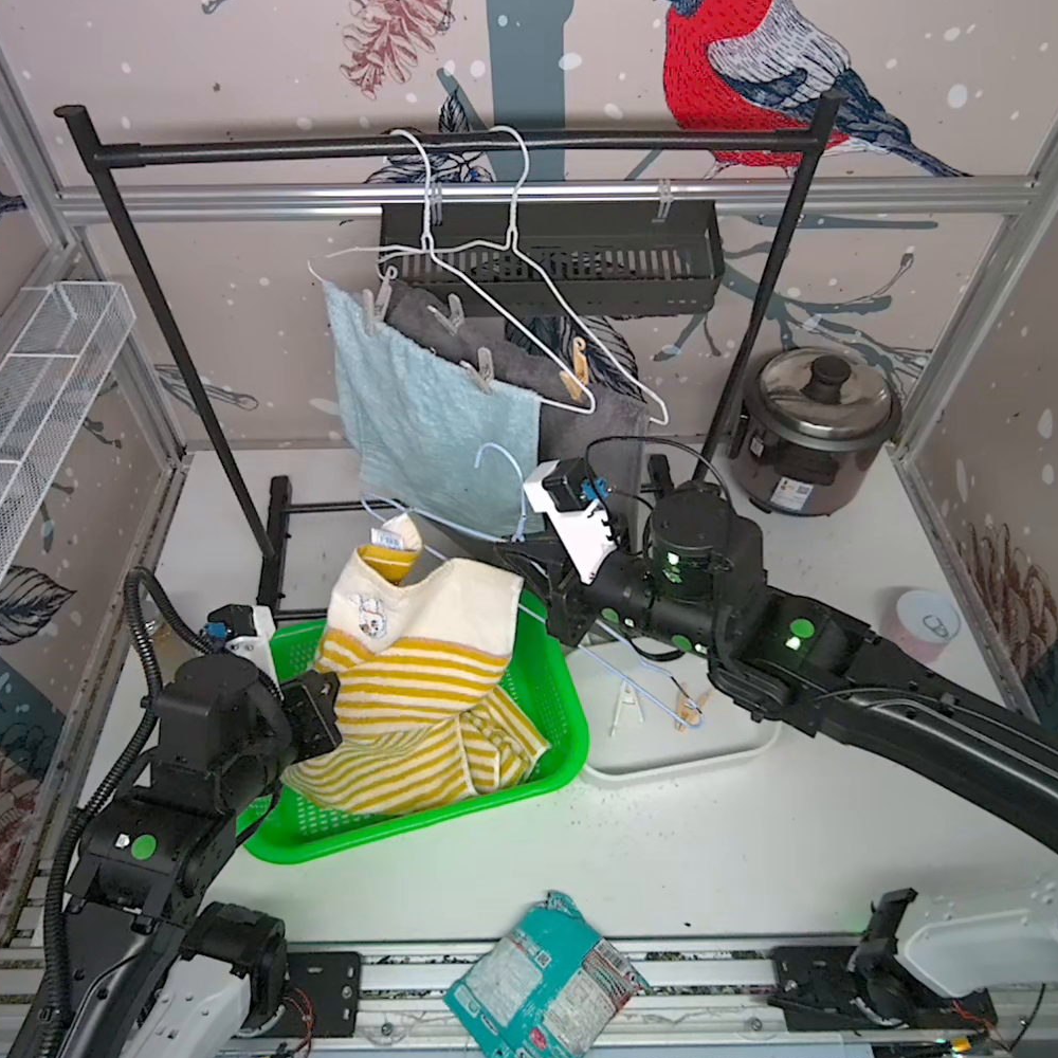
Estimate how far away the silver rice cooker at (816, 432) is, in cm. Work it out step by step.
Real size: about 23.7 cm
Edges: (803, 518), (828, 346)
Size in the image = sqrt((828 - 803)^2 + (518 - 346)^2) = 174 px
Focal length: about 770 px
Depth = focal length * real size / size in the image = 770 * 23.7 / 174 = 104.9 cm
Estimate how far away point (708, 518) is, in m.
0.514
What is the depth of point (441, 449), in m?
0.891
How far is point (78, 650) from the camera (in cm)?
104.6
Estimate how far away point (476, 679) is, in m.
0.788
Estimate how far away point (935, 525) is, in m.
1.193
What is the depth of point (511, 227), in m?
0.707
